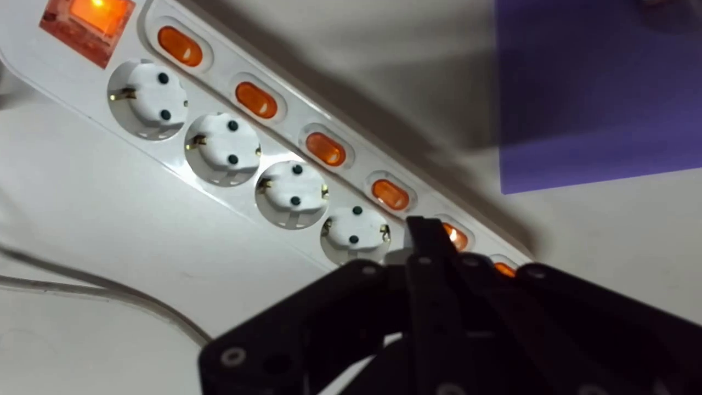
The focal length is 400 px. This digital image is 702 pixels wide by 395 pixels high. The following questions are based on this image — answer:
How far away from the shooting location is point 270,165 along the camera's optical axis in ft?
0.684

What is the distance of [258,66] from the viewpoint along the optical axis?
0.197 meters

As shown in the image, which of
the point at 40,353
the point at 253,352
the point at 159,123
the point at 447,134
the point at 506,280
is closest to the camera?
the point at 253,352

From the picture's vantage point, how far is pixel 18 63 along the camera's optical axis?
0.192 meters

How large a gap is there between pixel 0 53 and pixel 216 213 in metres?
0.131

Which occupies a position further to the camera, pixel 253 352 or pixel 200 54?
pixel 200 54

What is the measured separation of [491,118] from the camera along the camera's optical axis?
0.237 meters

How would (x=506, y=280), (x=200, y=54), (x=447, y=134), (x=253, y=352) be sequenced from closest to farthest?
1. (x=253, y=352)
2. (x=506, y=280)
3. (x=200, y=54)
4. (x=447, y=134)

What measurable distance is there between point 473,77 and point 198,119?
0.499 feet

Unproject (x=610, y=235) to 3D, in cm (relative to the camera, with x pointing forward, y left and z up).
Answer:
(26.5, -16.9, -2.4)

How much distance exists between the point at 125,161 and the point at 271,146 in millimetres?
109

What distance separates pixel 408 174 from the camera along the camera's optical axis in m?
0.215

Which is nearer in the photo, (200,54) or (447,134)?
(200,54)

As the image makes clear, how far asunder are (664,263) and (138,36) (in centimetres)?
34.3

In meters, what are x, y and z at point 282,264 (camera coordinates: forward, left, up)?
(0.276, 0.048, -0.044)

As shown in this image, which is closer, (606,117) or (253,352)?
(253,352)

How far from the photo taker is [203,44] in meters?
0.191

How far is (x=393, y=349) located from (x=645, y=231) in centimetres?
25.0

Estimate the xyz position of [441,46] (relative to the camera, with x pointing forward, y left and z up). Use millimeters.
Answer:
(224, -49, 85)

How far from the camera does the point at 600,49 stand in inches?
8.74

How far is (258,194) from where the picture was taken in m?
0.219

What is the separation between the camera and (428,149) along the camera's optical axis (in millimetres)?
245

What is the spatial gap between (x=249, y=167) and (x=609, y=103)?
0.689ft
